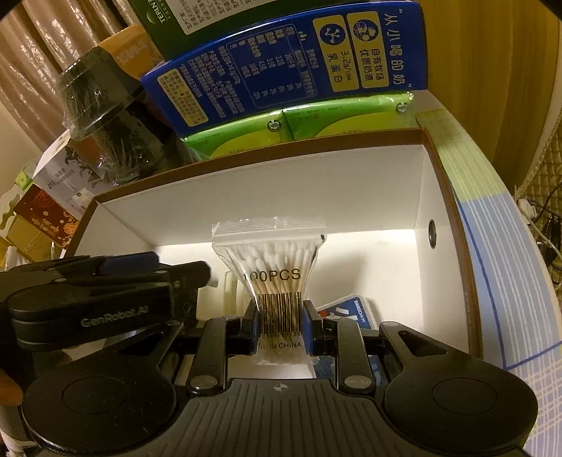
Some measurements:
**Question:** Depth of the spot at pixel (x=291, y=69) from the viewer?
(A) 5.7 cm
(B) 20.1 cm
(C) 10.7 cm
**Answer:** B

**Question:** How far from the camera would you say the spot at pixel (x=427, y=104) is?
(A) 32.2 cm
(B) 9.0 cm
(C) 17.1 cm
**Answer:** A

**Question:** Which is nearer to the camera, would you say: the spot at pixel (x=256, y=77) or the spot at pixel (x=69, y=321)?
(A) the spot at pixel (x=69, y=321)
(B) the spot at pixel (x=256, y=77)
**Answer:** A

